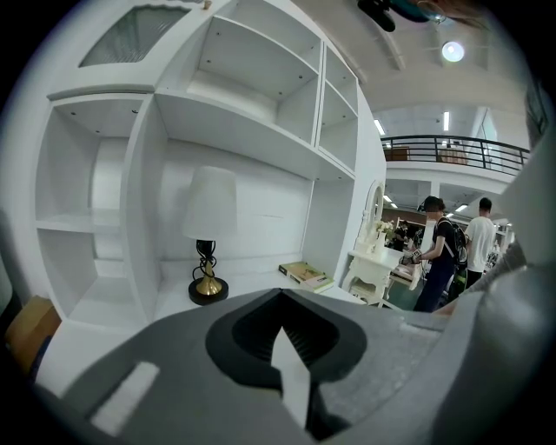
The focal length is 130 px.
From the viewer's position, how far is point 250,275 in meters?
0.537

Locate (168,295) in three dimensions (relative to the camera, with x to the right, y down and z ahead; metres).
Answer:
(-0.343, 0.219, 0.300)

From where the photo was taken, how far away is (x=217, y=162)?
423 mm

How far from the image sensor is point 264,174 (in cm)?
54.0

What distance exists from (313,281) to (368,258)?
840 millimetres

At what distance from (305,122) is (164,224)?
0.572 m

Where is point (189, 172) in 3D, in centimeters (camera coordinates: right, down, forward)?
(-30.5, -17.5, 37.7)

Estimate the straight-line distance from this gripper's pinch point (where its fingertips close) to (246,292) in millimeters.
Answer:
390

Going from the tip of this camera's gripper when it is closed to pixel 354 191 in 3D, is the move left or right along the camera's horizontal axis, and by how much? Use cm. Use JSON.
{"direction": "right", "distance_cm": 31.7}

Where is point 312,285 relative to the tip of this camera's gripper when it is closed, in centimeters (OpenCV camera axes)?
(12.7, 20.3, 39.8)

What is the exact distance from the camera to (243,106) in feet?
1.339

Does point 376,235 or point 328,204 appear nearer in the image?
point 328,204

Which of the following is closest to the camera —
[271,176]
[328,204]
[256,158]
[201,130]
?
[201,130]

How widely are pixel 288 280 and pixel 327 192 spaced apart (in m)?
0.465

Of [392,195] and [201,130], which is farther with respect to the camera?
[392,195]

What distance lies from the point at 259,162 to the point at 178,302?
57.1 centimetres

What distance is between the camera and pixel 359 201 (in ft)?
3.672

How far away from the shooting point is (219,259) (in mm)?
492

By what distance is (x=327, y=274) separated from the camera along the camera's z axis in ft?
1.998

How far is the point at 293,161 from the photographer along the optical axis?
45.8 cm

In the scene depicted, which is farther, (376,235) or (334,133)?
(376,235)

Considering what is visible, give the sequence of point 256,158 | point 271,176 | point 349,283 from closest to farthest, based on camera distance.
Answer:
point 256,158, point 271,176, point 349,283

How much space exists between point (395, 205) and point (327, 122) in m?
6.374

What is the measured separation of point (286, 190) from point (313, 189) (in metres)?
0.179

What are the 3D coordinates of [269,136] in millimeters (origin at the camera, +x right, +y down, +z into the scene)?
(-26, -225, 301)

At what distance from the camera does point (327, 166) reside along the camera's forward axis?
0.439 meters

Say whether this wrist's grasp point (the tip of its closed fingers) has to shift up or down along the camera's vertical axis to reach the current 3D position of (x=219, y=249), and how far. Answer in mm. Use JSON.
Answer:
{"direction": "down", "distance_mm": 47}
